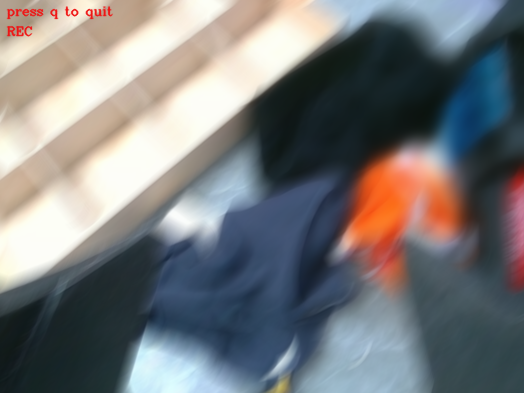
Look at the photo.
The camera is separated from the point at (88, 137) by 46.0 cm.
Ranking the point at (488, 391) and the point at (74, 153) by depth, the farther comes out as the point at (74, 153).
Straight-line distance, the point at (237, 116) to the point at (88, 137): 17.1 cm.
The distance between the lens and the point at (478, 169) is 29.0 cm.
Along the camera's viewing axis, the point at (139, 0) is 51.2 cm out.
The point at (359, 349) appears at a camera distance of 36.3 cm.
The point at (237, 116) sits 41.8 cm from the camera.
